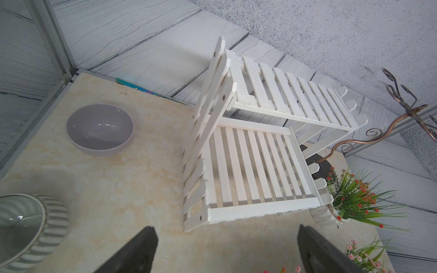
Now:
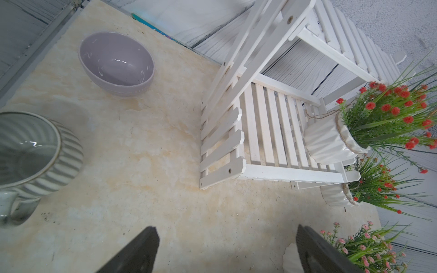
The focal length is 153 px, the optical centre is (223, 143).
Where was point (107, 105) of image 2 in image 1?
[92, 166]
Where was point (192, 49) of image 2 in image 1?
[172, 98]
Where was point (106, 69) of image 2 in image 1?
[91, 133]
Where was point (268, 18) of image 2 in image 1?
[213, 90]
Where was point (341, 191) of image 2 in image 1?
[327, 210]
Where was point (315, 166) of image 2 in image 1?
[290, 194]
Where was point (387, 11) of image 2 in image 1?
[329, 50]
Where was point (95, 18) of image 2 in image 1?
[82, 89]
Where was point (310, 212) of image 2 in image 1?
hidden
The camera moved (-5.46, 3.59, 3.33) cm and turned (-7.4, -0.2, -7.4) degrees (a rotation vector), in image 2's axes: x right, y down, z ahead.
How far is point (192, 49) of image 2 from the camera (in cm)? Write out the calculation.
In image 1: (172, 98)
Lens distortion: small, but non-square pixels can throw off triangulation
Estimated depth ~ 46.2 cm
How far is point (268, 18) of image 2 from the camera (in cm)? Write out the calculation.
In image 1: (213, 90)
Lens distortion: small, but non-square pixels can throw off triangulation
Estimated depth ~ 18.1 cm
